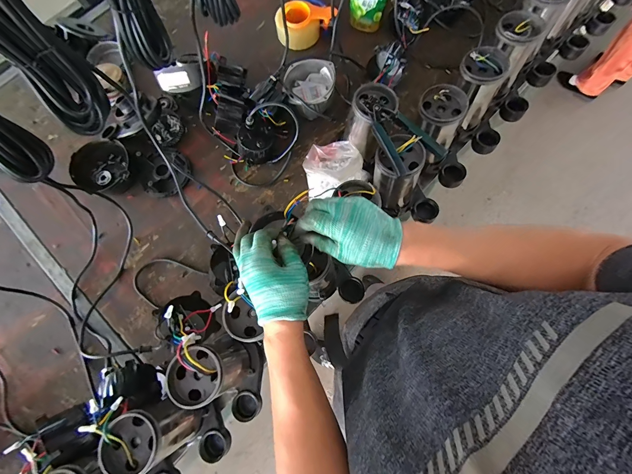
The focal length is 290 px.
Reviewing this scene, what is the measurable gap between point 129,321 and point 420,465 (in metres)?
0.674

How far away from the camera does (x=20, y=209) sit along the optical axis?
71.5 cm

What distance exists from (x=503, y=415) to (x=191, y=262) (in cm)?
65.5

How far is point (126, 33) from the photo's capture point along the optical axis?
1.258ft

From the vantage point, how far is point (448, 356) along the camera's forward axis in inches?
11.03

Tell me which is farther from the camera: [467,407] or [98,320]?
[98,320]

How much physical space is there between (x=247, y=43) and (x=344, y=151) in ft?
1.447

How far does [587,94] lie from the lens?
1.606 m

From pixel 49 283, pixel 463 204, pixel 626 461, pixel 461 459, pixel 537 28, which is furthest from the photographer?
pixel 463 204

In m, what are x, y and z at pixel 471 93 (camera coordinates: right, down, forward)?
(0.321, -0.295, 0.590)

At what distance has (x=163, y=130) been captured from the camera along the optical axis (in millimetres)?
764

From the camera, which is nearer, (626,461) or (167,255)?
(626,461)

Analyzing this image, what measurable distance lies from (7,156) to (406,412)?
543mm

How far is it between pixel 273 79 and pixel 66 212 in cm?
61.1

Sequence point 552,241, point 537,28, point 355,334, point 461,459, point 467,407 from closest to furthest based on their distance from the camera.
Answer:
point 461,459, point 467,407, point 552,241, point 355,334, point 537,28

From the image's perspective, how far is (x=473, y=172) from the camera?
4.850 feet

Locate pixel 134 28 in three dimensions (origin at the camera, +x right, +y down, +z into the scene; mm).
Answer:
(-242, -277, 382)

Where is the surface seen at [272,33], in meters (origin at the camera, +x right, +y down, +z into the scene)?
(-0.122, -0.574, 0.809)

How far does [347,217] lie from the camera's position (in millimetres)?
351

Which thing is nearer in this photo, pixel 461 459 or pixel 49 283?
pixel 461 459

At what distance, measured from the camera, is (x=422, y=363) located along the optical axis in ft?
0.931

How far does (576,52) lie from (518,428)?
3.164ft

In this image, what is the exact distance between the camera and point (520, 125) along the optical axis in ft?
5.792
